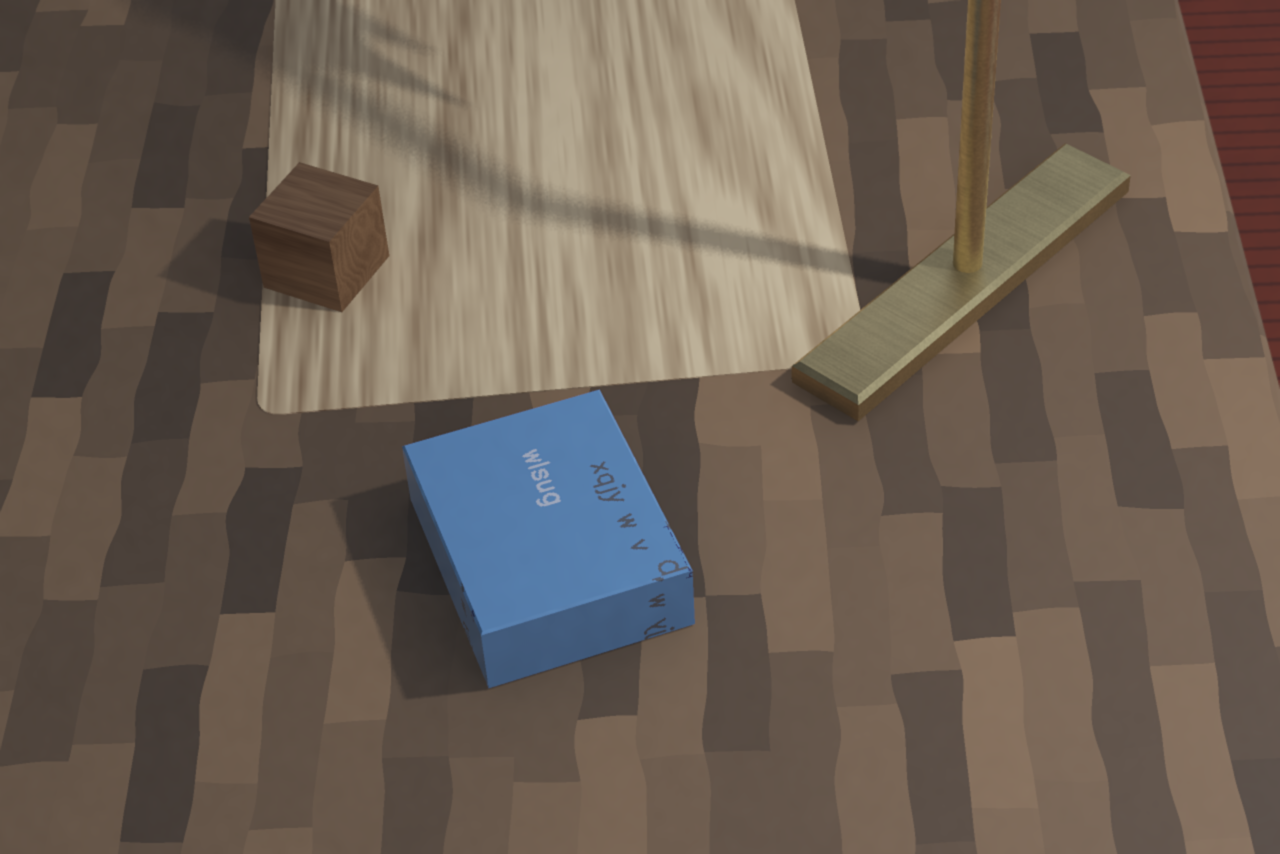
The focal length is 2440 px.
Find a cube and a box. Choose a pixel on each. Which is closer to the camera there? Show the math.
Cube: pixel (320, 236), depth: about 87.1 cm
Box: pixel (548, 537), depth: about 77.4 cm
Depths: 77.4 < 87.1
Answer: box
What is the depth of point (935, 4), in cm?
101.1
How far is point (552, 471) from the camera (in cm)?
79.4
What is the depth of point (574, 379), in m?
0.86
